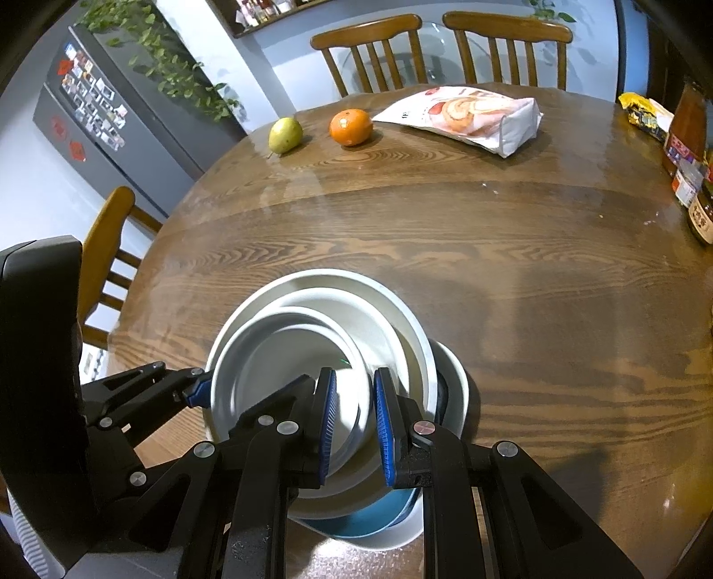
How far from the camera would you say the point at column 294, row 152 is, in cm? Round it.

approximately 39 cm

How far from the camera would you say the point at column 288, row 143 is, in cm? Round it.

approximately 38 cm

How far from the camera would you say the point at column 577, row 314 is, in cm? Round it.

approximately 16 cm

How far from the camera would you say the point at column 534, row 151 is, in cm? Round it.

approximately 24 cm

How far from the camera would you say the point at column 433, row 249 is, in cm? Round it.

approximately 23 cm

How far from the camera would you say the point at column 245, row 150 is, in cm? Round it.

approximately 48 cm

